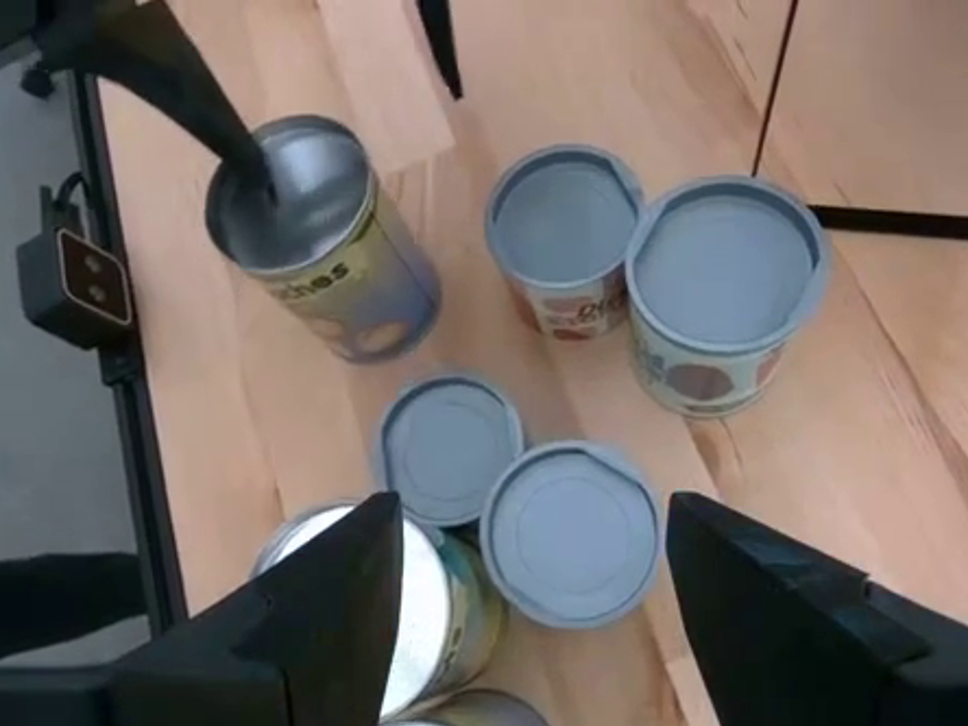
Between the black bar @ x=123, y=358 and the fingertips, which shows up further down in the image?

the fingertips

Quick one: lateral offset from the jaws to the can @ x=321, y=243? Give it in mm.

left: 67 millimeters

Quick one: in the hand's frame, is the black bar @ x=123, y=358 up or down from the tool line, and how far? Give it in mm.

down: 55 millimeters

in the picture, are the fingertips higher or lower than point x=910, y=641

higher

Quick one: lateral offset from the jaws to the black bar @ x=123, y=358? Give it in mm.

left: 198 millimeters

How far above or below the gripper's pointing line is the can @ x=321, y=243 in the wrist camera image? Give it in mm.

up: 19 millimeters

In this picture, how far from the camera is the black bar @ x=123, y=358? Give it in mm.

about 370 millimeters

